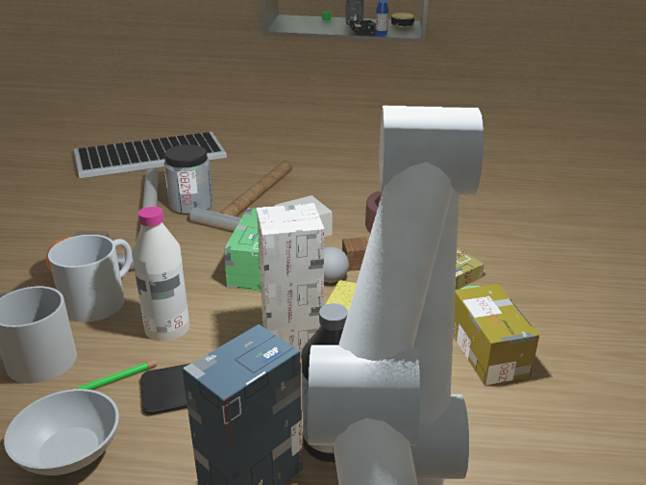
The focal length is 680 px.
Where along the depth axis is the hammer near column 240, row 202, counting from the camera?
126.7 cm
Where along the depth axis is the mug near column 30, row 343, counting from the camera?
85.8 cm
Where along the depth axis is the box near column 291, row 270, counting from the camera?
84.9 cm
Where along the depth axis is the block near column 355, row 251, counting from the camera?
109.2 cm
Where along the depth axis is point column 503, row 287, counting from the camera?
107.0 cm
